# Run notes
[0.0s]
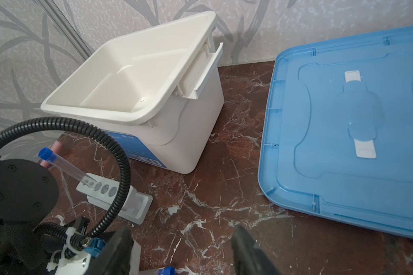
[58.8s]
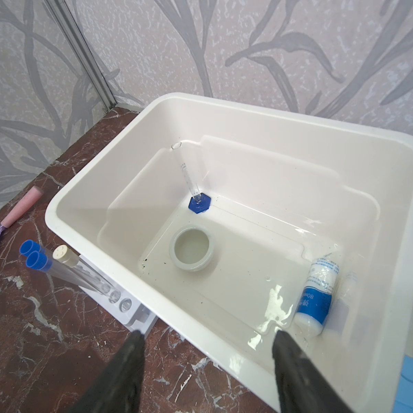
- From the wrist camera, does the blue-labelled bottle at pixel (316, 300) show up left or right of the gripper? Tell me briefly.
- Right, that's it.
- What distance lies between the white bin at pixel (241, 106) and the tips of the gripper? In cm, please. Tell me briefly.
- 25.9cm in a straight line.
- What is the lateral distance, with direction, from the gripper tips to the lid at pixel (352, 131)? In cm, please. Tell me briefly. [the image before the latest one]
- About 24.9cm right, I think.
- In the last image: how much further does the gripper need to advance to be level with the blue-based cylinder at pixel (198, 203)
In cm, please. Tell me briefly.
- 32.3cm more.
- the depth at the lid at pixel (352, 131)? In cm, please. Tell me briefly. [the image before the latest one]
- Around 26.7cm.
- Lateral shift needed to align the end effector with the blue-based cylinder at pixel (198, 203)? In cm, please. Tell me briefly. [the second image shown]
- Around 1.0cm left.
